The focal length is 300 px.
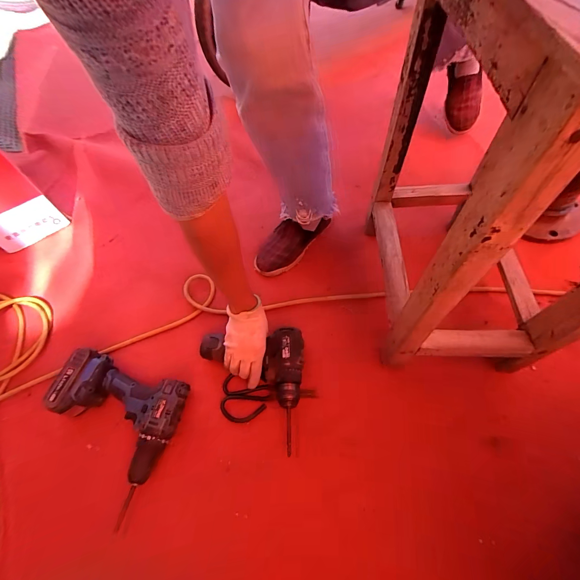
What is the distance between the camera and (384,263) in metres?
0.558

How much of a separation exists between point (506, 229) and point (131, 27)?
293 millimetres

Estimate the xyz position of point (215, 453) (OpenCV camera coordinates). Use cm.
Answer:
(-12.7, 27.8, 50.8)

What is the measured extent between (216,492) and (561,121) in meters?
0.587

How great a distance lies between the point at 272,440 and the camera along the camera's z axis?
0.504 metres

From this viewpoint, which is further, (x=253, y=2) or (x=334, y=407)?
(x=334, y=407)

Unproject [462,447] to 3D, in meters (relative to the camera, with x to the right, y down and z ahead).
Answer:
(0.293, 0.267, 0.507)

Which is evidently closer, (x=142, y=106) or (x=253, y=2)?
(x=142, y=106)

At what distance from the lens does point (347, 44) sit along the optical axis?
117.7 centimetres

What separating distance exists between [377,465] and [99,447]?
1.623ft

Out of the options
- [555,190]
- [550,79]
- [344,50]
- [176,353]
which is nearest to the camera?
[550,79]

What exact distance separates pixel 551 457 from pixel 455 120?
0.837 meters

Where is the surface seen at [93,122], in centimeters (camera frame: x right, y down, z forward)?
(-75.2, -64.2, 114.4)

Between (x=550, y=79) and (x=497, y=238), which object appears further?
(x=497, y=238)

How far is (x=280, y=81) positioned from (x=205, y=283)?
417 mm

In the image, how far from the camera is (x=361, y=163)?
1172 mm

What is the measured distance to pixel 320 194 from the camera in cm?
58.1

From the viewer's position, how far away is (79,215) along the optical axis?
81.9 centimetres

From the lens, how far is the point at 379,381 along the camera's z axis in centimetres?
55.4

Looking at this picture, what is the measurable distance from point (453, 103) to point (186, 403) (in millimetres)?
1012

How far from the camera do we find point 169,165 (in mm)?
251

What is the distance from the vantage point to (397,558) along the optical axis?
0.425 meters

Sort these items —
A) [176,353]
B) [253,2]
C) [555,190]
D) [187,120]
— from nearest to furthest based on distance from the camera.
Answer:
[555,190]
[187,120]
[253,2]
[176,353]
